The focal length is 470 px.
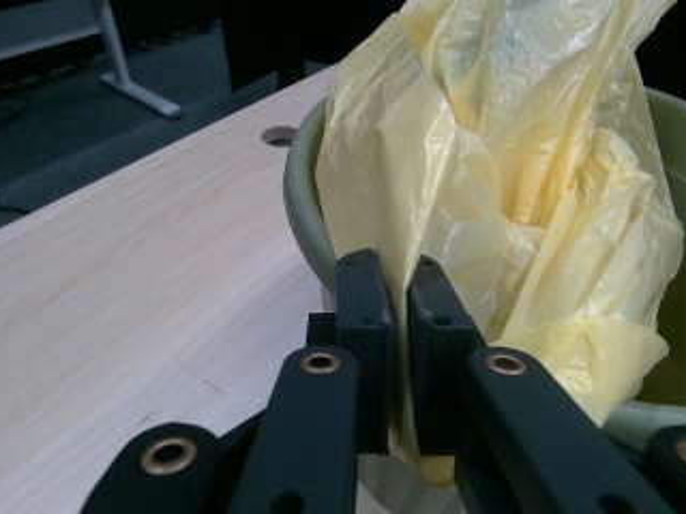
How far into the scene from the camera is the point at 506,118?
0.165 metres

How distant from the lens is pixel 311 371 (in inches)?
2.73

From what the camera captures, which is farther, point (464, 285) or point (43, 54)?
point (43, 54)

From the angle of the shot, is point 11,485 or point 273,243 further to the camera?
point 273,243

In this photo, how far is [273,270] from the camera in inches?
16.04

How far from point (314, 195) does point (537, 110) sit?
8.6 centimetres

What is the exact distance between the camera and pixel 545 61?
16.9cm

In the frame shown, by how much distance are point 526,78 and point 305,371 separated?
0.481ft

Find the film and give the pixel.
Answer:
(511,161)

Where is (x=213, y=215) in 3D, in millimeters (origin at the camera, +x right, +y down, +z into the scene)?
(-127, -41, 456)

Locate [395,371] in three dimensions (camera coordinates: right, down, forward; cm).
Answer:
(1.0, 2.2, 8.8)

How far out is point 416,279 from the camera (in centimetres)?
9.5

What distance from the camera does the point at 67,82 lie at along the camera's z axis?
2103mm

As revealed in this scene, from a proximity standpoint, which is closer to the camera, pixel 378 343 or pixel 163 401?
pixel 378 343

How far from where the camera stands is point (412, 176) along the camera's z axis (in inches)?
4.40

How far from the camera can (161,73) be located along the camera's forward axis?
2209mm

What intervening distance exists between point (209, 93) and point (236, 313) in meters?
1.954

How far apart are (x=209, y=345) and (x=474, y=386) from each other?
30.8cm
